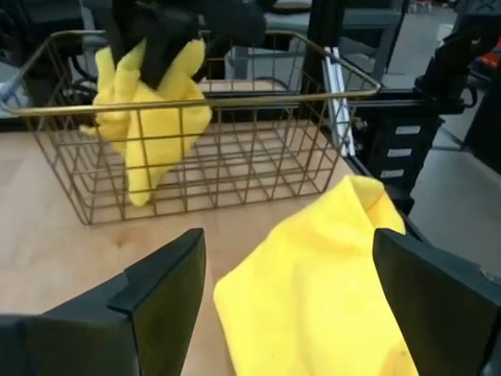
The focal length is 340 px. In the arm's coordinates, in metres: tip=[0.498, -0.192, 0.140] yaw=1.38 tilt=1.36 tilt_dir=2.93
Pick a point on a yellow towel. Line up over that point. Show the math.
Yellow towel: pixel (306, 318)
Spot straight below the gripper: below the picture
Gap right in the picture ≈ 0.022 m
Gap up in the picture ≈ 0.038 m
Picture right, in the arm's axes = (cos(yaw), sin(yaw)) = (cos(1.38), sin(1.38)) = (0.190, 0.982)
Picture up, in the arm's axes = (-sin(yaw), cos(yaw)) = (-0.982, 0.190)
Move = gap right · picture right + gap up · picture up = 0.022 · (0.190, 0.982) + 0.038 · (-0.982, 0.190) = (-0.033, 0.029) m
New position = tip + move = (0.498, -0.192) + (-0.033, 0.029) = (0.465, -0.163) m
Length of the move = √((-0.033)² + 0.029²) = 0.044 m
Lined up to begin with (within 0.02 m)? 0.044 ≥ 0.02, so no
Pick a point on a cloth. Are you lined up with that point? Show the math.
Cloth: pixel (163, 131)
Spot straight below the gripper: below the picture
Gap right in the picture ≈ -0.080 m
Gap up in the picture ≈ 0.158 m
Picture right, in the arm's axes = (cos(yaw), sin(yaw)) = (cos(1.38), sin(1.38)) = (0.190, 0.982)
Picture up, in the arm's axes = (-sin(yaw), cos(yaw)) = (-0.982, 0.190)
Move = gap right · picture right + gap up · picture up = -0.080 · (0.190, 0.982) + 0.158 · (-0.982, 0.190) = (-0.170, -0.049) m
New position = tip + move = (0.498, -0.192) + (-0.170, -0.049) = (0.328, -0.241) m
Length of the move = √((-0.170)² + (-0.049)²) = 0.177 m
Lined up (within 0.02 m)? 0.177 ≥ 0.02, so no
